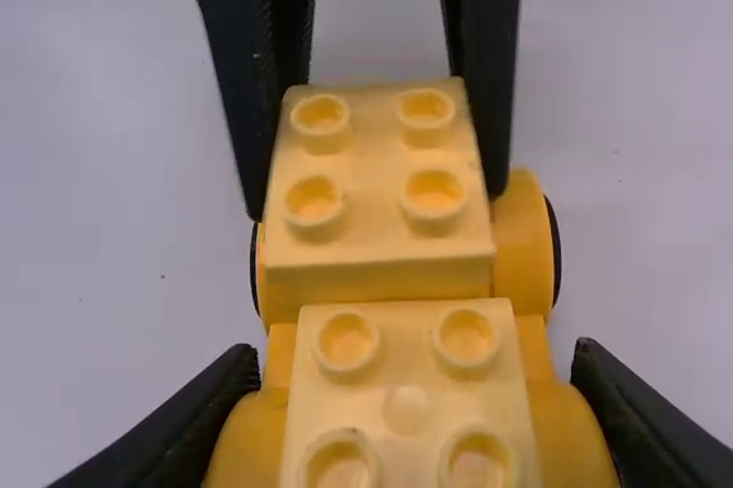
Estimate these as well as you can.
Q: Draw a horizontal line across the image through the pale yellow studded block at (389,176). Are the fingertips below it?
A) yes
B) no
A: A
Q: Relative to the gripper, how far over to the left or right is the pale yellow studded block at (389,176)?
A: 4 mm to the left
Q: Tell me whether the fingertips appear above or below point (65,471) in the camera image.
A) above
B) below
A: A
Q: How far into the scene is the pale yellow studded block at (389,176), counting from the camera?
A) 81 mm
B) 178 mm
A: A
